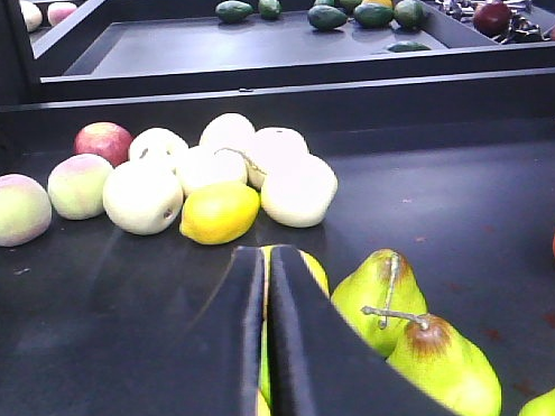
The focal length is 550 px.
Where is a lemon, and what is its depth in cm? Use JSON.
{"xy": [221, 211], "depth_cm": 57.8}
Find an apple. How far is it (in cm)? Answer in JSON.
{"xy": [14, 212], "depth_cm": 60.3}
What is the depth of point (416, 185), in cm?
68.8
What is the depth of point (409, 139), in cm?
80.8
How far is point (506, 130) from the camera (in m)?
0.81
